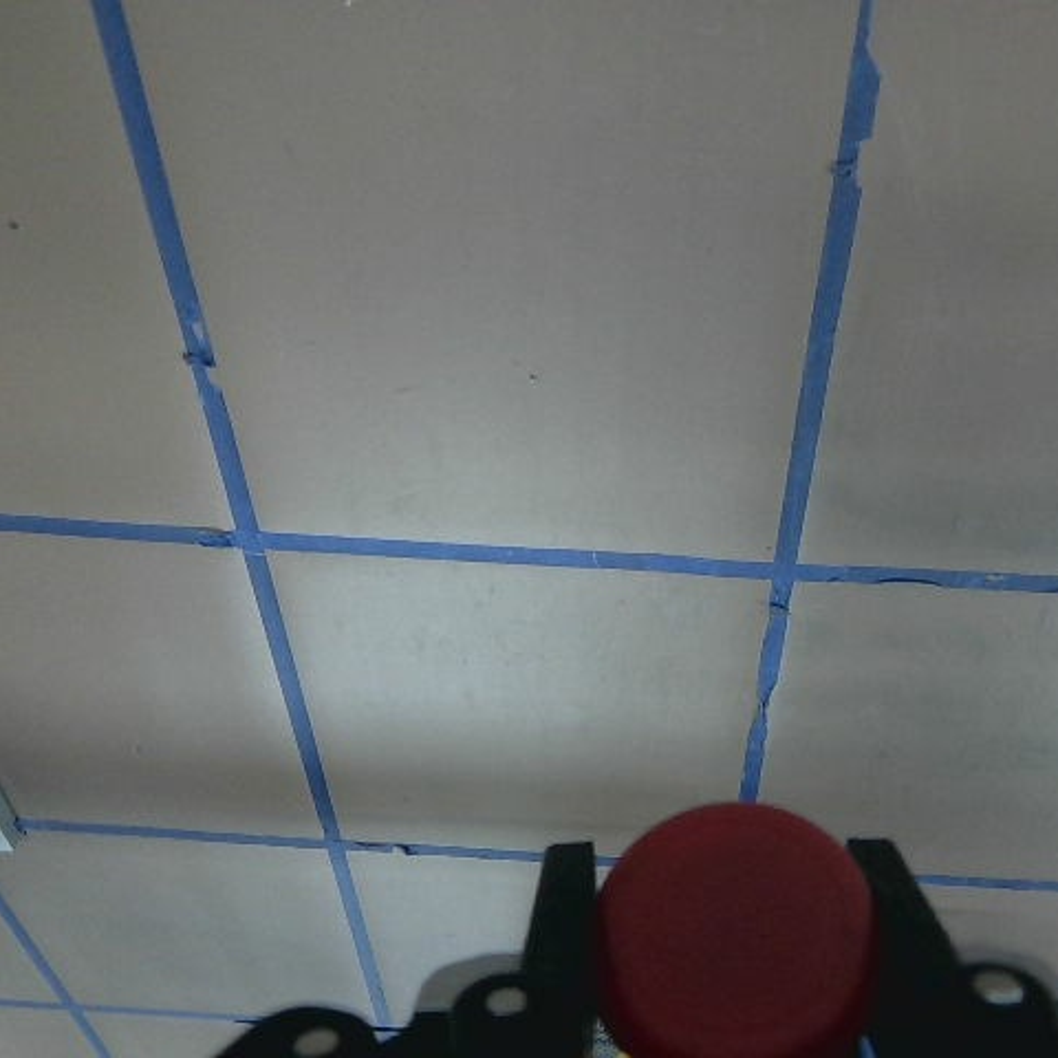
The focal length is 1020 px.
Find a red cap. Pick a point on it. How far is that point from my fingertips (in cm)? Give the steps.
Where the fingertips would meet: pixel (718, 899), depth ≈ 16.0 cm
Red cap: pixel (732, 909), depth ≈ 12.8 cm
Forward = object depth − fingertip depth = 12.8 − 16.0 = -3.2 cm
Right of the fingertips ≈ -0.1 cm
Down from the fingertips ≈ -1.0 cm
Total distance = √(forward² + right² + down²) = √((-3.2)² + (-0.1)² + (-1.0)²) = 3.4 cm
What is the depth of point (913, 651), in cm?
48.3
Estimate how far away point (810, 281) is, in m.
0.37
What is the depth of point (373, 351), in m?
0.39
